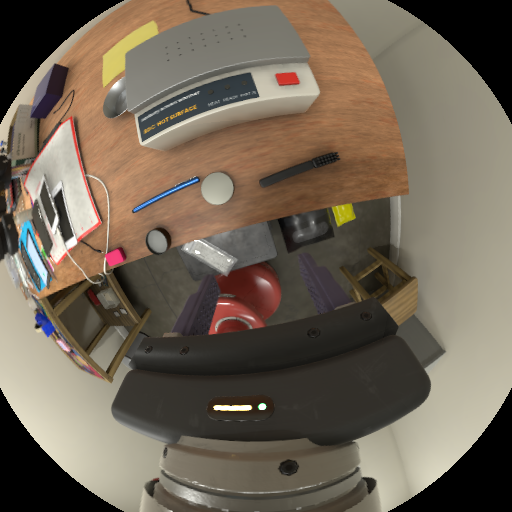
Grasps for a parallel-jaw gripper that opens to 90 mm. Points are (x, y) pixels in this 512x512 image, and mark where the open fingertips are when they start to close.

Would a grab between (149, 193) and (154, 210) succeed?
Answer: Yes

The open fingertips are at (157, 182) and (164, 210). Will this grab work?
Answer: Yes

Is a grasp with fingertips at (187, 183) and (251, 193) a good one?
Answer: No

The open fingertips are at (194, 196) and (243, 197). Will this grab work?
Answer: Yes

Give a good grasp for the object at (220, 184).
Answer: [[215, 164], [221, 212]]

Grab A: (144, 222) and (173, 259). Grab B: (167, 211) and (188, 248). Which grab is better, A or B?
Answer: A

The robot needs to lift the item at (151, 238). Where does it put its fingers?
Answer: [[149, 223], [170, 257]]

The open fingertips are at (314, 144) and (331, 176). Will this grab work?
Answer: Yes

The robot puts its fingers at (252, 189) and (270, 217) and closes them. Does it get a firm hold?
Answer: No

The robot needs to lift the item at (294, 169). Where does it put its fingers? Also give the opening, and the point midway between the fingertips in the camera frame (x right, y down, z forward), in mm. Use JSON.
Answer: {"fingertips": [[306, 143], [319, 184]], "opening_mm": 56, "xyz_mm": [73, -118, 192]}

